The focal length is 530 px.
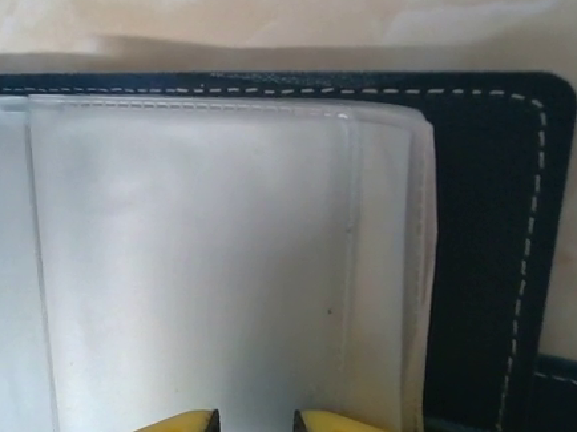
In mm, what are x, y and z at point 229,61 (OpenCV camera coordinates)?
(-10, -26, 88)

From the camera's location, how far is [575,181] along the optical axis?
0.247 feet

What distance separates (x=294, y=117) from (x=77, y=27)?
5.0cm

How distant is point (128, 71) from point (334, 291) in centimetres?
5.5

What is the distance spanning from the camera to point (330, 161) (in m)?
0.075

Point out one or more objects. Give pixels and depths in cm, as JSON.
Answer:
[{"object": "sleeves", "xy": [189, 273], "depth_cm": 8.5}]

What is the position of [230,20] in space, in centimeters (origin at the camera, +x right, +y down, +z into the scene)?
(-1.0, -3.2, 8.7)

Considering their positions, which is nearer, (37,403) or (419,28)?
(419,28)

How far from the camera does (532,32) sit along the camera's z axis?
0.241 feet

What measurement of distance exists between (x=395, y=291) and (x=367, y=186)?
1.5 centimetres

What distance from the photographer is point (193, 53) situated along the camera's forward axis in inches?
3.55

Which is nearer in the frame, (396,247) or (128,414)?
(396,247)

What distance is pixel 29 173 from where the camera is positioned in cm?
9.1

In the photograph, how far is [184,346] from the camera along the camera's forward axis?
0.088 m

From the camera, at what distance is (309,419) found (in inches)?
3.29

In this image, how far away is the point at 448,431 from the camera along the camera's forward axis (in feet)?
0.240

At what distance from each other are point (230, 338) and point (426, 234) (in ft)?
0.116
